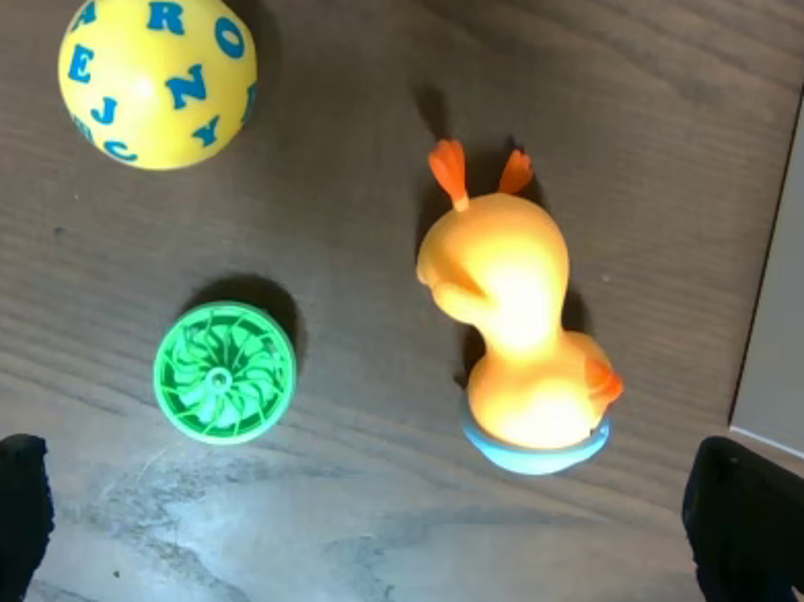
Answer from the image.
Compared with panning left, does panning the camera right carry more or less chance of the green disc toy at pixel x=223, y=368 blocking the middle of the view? Less.
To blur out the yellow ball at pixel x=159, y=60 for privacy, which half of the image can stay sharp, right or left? Right.
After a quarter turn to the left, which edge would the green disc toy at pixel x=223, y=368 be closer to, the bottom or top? Bottom.
